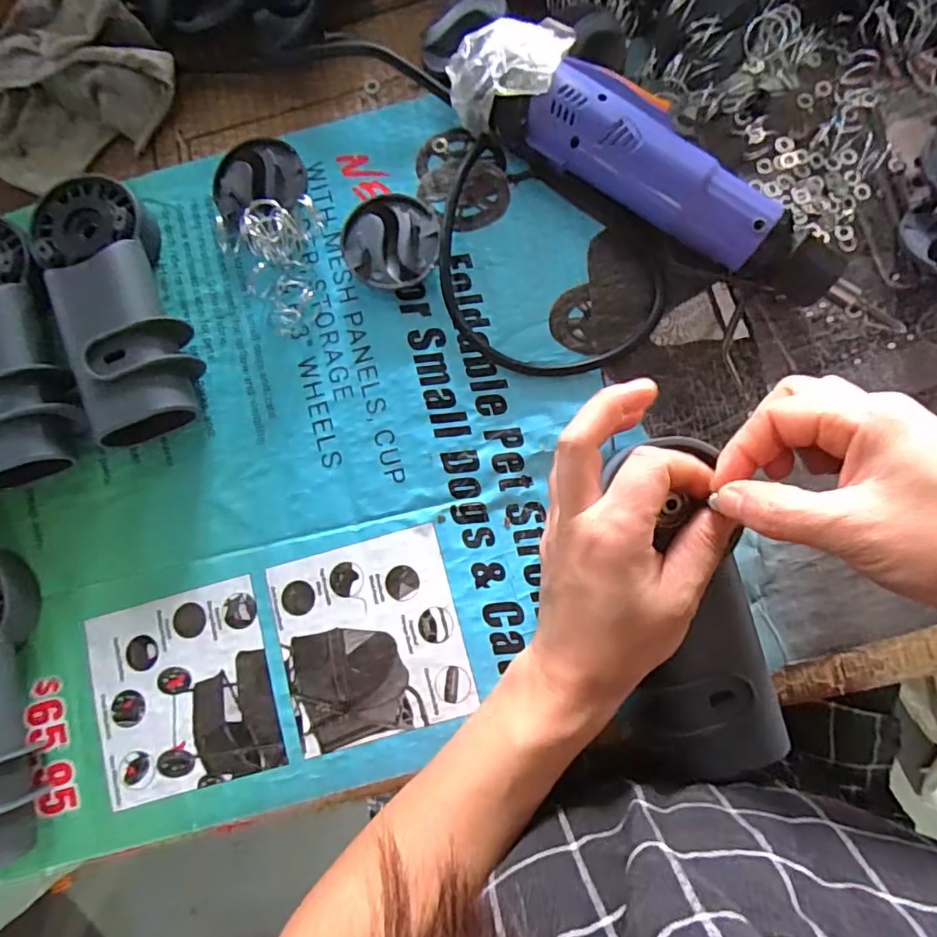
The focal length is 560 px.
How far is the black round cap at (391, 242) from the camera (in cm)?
33.3
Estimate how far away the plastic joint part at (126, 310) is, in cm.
32.0
